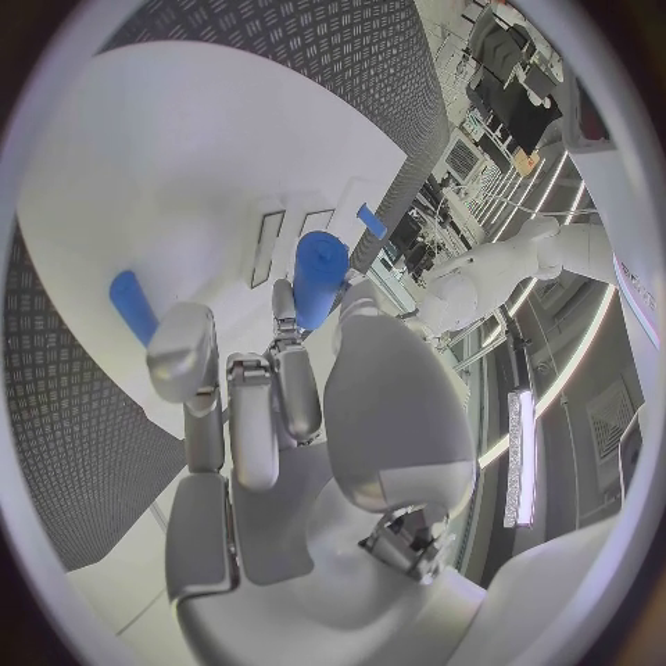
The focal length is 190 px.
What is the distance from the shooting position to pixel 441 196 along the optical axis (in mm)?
571

